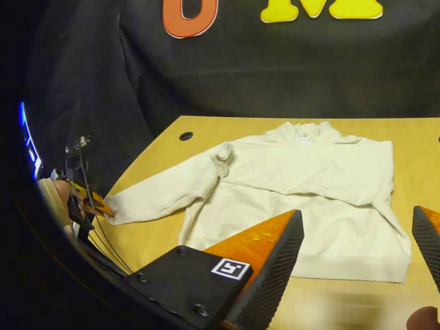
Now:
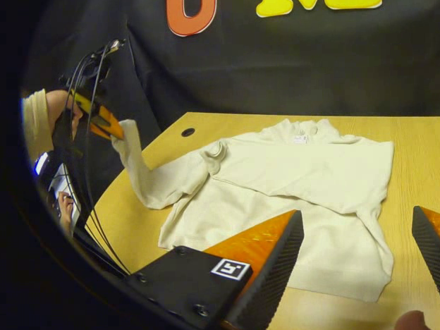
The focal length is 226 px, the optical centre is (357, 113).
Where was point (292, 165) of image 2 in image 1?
[303, 165]
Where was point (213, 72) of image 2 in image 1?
[211, 76]
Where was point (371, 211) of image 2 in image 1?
[384, 201]
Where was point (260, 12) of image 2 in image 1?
[265, 18]
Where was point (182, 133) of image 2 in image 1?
[180, 137]
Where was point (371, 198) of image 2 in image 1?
[382, 190]
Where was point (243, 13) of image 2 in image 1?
[245, 17]
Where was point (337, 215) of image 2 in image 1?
[353, 207]
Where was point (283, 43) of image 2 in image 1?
[285, 48]
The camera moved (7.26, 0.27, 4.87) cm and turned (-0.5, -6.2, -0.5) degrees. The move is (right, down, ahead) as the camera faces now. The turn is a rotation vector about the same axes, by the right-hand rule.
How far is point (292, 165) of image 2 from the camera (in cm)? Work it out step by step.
Match in image 1: (303, 165)
Lens distortion: too large to triangulate
Estimated depth ≈ 50.0 cm
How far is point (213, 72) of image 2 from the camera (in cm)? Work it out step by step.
Match in image 1: (211, 76)
Lens distortion: too large to triangulate
Estimated depth ≈ 68.1 cm
